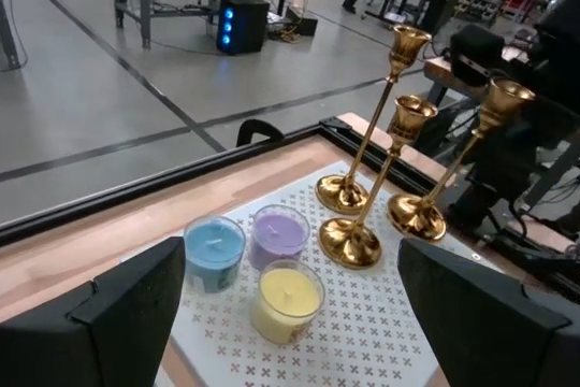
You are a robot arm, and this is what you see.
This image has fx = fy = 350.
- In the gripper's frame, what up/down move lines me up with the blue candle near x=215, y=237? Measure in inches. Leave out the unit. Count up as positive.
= -3.0
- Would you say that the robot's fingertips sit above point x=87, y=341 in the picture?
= Yes
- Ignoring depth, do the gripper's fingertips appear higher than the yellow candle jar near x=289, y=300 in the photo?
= Yes
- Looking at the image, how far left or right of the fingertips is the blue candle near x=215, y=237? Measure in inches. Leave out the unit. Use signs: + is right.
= -1.9
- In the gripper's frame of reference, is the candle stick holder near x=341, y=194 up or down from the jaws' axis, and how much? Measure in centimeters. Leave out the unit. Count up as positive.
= -8.2
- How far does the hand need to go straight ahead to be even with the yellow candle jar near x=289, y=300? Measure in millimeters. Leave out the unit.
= 116
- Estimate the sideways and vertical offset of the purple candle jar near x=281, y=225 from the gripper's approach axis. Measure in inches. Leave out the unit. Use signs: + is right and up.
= +0.4, -3.0
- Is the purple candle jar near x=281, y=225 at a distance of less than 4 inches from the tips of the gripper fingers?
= No
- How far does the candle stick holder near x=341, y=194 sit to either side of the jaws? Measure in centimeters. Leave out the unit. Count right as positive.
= +8.5
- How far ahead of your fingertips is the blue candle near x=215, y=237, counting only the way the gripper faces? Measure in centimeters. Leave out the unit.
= 16.5
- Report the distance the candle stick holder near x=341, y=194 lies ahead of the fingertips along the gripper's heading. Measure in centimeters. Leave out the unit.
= 29.1
